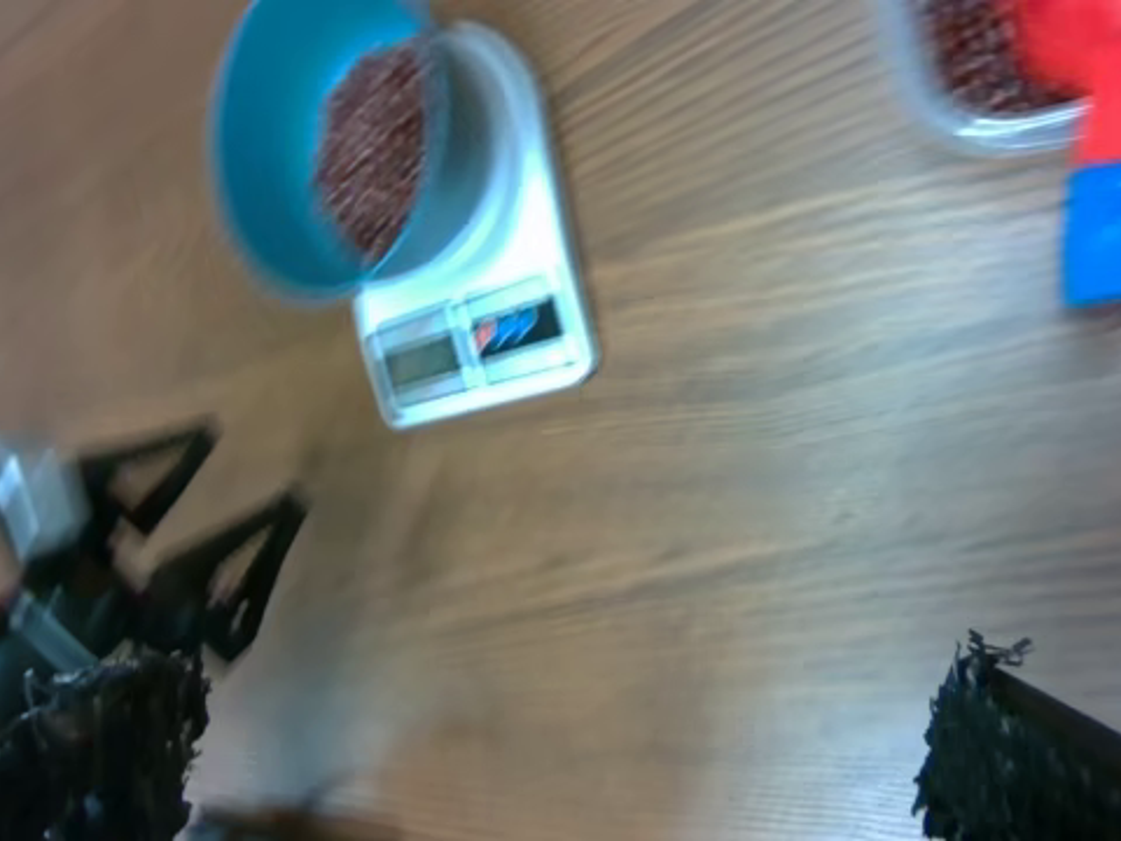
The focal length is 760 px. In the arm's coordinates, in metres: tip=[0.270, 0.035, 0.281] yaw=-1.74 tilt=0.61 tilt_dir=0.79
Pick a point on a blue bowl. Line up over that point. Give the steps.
Blue bowl: at (302, 43)
Going straight down, the gripper lands at: (891, 442)
Gap right in the picture ≈ -0.306 m
Gap up in the picture ≈ 0.211 m
Picture right, in the arm's axes = (cos(yaw), sin(yaw)) = (cos(-1.74), sin(-1.74)) = (-0.168, -0.986)
Picture up, in the arm's axes = (-sin(yaw), cos(yaw)) = (0.986, -0.168)
Move = gap right × picture right + gap up × picture up = -0.306 × (-0.168, -0.986) + 0.211 × (0.986, -0.168) = (0.259, 0.266) m
Target = tip + move = (0.270, 0.035) + (0.259, 0.266) = (0.529, 0.301) m
Length of the move = √(0.259² + 0.266²) = 0.371 m
Lined up before the move (within 0.02 m)? 0.371 ≥ 0.02, so no
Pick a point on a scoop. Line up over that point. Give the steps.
Scoop: at (1101, 45)
Going straight down, the gripper lands at: (891, 442)
Gap right in the picture ≈ 0.067 m
Gap up in the picture ≈ 0.144 m
Picture right, in the arm's axes = (cos(yaw), sin(yaw)) = (cos(-1.74), sin(-1.74)) = (-0.168, -0.986)
Picture up, in the arm's axes = (-sin(yaw), cos(yaw)) = (0.986, -0.168)
Move = gap right × picture right + gap up × picture up = 0.067 × (-0.168, -0.986) + 0.144 × (0.986, -0.168) = (0.131, -0.090) m
Target = tip + move = (0.270, 0.035) + (0.131, -0.090) = (0.401, -0.055) m
Length of the move = √(0.131² + (-0.090)²) = 0.159 m
Lined up before the move (within 0.02 m)? 0.159 ≥ 0.02, so no
